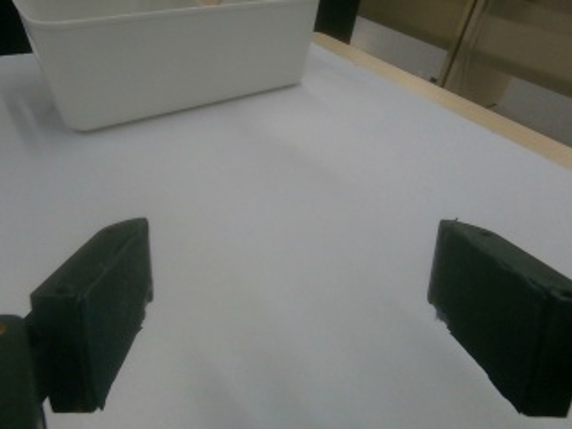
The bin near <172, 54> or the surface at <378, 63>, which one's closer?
bin near <172, 54>

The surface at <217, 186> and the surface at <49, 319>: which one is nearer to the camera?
surface at <49, 319>

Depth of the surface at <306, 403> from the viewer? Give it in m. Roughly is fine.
0.18

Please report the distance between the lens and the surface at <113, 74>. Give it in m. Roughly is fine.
0.31

